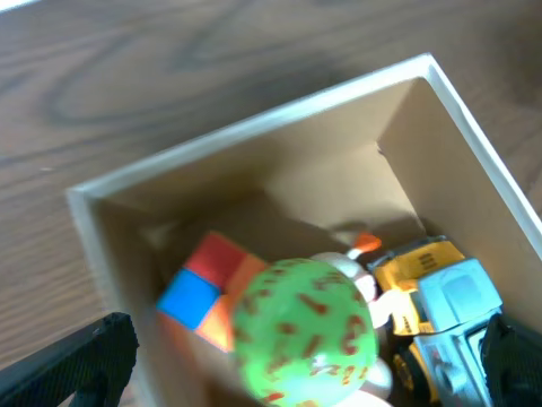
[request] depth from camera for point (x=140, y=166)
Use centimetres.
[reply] Point (x=140, y=166) has a depth from the camera of 17.0 cm.
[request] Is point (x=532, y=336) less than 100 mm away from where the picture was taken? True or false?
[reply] true
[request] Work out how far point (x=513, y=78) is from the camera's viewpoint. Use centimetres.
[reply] The z-distance from the camera to point (x=513, y=78) is 29.9 cm.
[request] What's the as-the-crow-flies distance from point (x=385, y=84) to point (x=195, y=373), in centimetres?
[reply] Going straight from point (x=385, y=84) to point (x=195, y=373) covers 20.0 cm.
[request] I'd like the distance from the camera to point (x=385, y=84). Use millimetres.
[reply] The camera is separated from point (x=385, y=84) by 189 mm.
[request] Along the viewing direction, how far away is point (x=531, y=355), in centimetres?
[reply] In this image, the depth of point (x=531, y=355) is roughly 7.0 cm.
